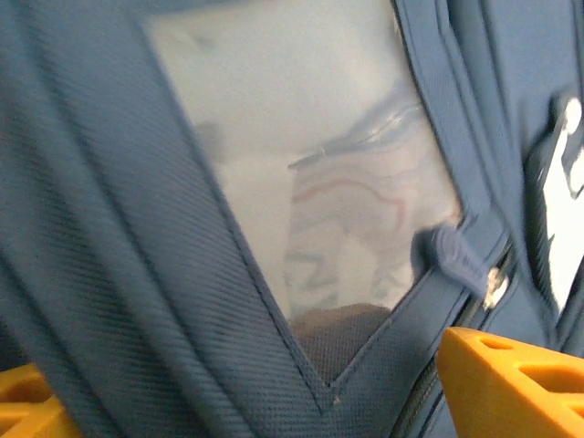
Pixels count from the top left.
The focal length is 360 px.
Relative to the camera, the surface at [189, 217] sits at a depth of 7 centimetres.
The estimated depth of the surface at [249, 421] from the camera is 7 centimetres.
The camera depth at the surface at [109, 276] is 6 centimetres.
The surface at [240, 399] has a depth from the camera of 7 centimetres.
distance from the surface at [137, 273] to the surface at [36, 349] is roughly 2 centimetres
In this image, the depth of the surface at [36, 349] is roughly 6 centimetres.
The straight-line distance between the surface at [240, 399] and the surface at [56, 382] is 3 centimetres.
The camera sees the surface at [56, 382] at a depth of 6 centimetres.
